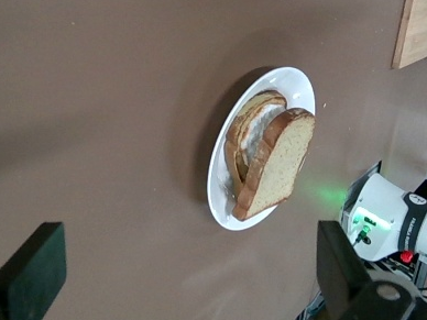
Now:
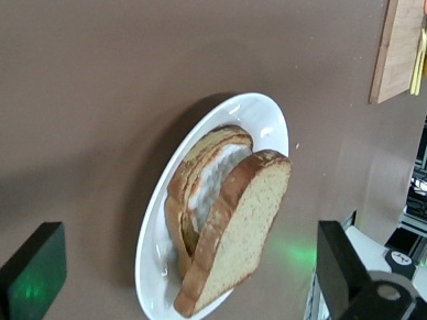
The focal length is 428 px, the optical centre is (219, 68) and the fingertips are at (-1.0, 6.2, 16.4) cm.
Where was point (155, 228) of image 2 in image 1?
[218, 163]
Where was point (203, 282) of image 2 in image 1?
[251, 197]
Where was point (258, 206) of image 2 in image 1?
[290, 147]
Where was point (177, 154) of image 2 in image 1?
[233, 111]
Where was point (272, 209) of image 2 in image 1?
[301, 151]
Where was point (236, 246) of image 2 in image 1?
[274, 175]
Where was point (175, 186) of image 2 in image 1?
[231, 133]
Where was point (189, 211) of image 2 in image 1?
[241, 150]
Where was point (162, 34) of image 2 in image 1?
[221, 29]
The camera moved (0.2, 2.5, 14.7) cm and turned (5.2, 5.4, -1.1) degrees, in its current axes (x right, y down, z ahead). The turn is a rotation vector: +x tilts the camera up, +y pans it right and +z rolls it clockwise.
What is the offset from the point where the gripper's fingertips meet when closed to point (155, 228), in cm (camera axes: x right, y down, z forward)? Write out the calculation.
In image 1: (218, 163)
Lens distortion: small, but the shift is too small to rely on once the turn is undone
Estimated depth ~ 35.5 cm
Right of the camera ~ -5.4 cm
Down from the camera ~ 13.4 cm
From the fingertips = (right, down, depth) - fingertips = (-5.4, 13.4, 35.5) - (-1.0, 6.2, 16.4) = (-4.4, 7.2, 19.1) cm
If I closed now, would that point be between the fingertips? no
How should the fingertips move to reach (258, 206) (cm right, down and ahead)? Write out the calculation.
In image 1: (290, 147)
Lens distortion: small
Corrected for the turn = (290, 147) rotated by (-5.2, -5.4, 1.1) degrees = (248, 188)
Parallax in y = 188 - 206 = -18 px
Pixels from centre = 188 - 68 = 120 px
Depth = (focal length * move down - pixels from centre * move ahead) / parallax = (428 * 2.5 - 120 * 14.7) / (-18) = (1070 - 1764) / (-18) = -694 / (-18) = 38.6 cm
Right of the camera = (x - centre x) * depth / focal length = (258 - 219) * 38.6 / 428 = 3.5 cm
Down from the camera = (y - centre y) * depth / focal length = (206 - 68) * 38.6 / 428 = 12.4 cm
From the fingertips = (right, down, depth) - fingertips = (3.5, 12.4, 38.6) - (-1.0, 6.2, 16.4) = (4.5, 6.2, 22.2) cm
If I closed now, would that point be between the fingertips? no
